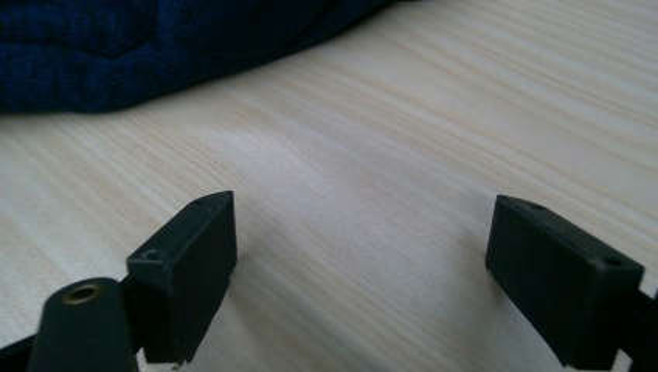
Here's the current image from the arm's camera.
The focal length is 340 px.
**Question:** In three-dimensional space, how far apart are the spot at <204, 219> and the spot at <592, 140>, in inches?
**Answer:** 5.5 inches

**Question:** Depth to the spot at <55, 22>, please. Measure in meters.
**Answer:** 0.133 meters

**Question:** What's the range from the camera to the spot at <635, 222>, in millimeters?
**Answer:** 112 millimeters

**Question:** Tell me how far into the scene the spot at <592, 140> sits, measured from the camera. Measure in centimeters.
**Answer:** 12.6 centimeters

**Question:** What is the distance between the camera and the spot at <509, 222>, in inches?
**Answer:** 3.1 inches

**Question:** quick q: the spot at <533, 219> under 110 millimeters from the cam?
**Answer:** yes

